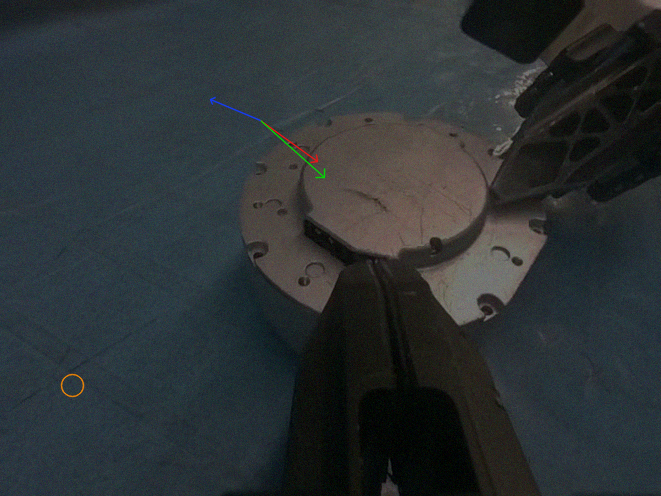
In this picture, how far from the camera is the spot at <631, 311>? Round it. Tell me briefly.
It's about 14 cm away.
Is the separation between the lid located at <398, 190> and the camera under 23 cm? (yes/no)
Yes
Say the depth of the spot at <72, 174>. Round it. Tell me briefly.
19 cm, roughly.
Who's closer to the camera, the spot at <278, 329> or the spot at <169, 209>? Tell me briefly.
The spot at <278, 329> is nearer.
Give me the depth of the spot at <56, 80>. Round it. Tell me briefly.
26 cm or so.
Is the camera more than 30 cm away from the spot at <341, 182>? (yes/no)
No
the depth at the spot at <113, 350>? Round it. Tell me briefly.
About 12 cm.
